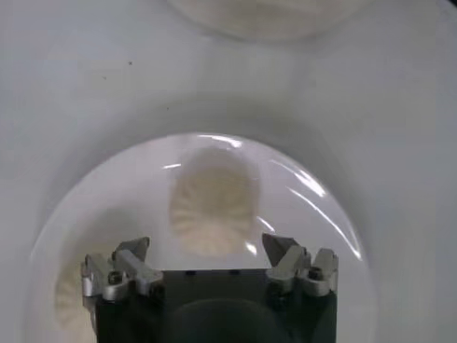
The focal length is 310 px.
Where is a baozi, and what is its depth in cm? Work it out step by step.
Position in the image: (213, 210)
Endpoints: (209, 254), (217, 152)
Apparent span = sqrt((217 - 209)^2 + (254 - 152)^2) = 102 px
True span: about 9.8 cm
Depth = focal length * true span / apparent span = 310 * 9.8 / 102 = 29.8 cm
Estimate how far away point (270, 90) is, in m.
0.317
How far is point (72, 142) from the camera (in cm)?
30.3
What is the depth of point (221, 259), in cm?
30.0
